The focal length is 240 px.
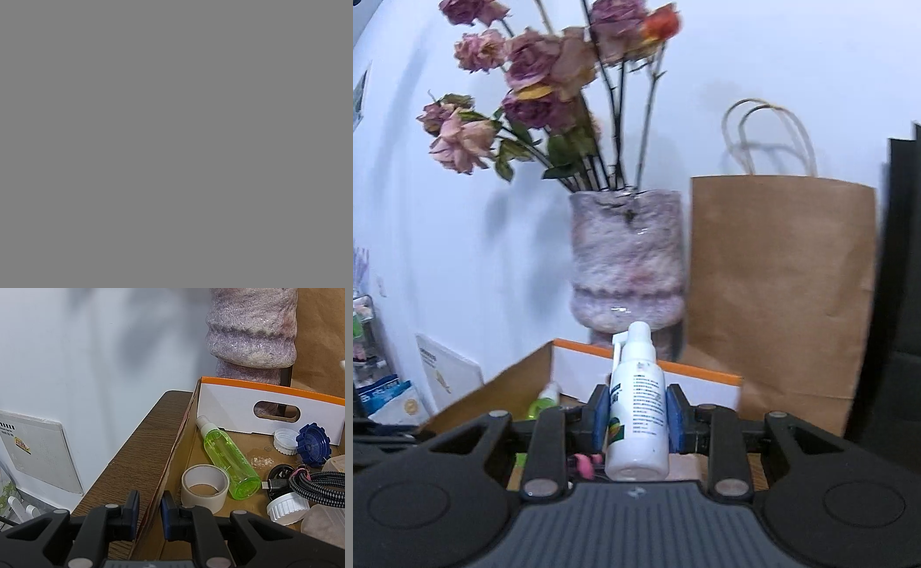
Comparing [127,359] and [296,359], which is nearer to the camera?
[296,359]

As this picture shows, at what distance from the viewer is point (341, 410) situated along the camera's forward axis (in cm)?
27.8

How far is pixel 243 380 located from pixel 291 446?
11.3cm

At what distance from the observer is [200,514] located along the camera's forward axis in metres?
0.09

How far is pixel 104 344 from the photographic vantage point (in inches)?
19.37

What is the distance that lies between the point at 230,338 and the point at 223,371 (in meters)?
0.06

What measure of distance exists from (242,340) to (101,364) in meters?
0.35

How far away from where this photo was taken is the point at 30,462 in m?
0.86

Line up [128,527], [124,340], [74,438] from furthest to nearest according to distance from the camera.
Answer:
[74,438] → [124,340] → [128,527]

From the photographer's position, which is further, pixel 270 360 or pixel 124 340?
pixel 124 340

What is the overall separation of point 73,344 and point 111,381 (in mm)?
137

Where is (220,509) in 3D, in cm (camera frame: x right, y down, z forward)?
(4.7, 7.9, 21.7)

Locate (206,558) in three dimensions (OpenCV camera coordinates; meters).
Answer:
(0.010, 0.037, 0.060)

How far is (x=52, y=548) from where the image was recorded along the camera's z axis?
6.4 centimetres

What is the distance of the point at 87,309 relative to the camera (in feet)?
1.49

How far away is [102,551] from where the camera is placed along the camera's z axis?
6.3 cm

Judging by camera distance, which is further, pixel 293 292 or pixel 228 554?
pixel 293 292

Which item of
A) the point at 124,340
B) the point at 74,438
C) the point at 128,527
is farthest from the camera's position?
the point at 74,438

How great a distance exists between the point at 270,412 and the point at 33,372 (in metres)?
0.63

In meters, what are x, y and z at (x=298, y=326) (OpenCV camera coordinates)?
(0.199, -0.160, 0.309)

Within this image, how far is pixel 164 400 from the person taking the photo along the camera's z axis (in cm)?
38.1

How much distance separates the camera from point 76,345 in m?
0.51

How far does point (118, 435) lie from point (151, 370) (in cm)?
21.9
